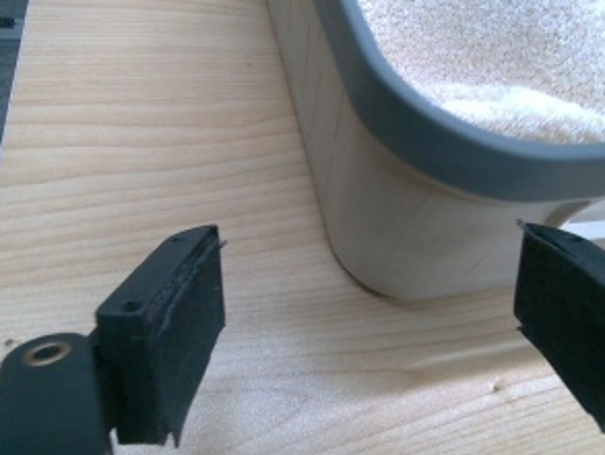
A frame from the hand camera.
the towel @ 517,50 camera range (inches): 5.5
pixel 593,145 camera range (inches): 3.6
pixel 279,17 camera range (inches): 8.8
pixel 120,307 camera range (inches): 2.7
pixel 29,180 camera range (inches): 6.9
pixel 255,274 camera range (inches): 6.6
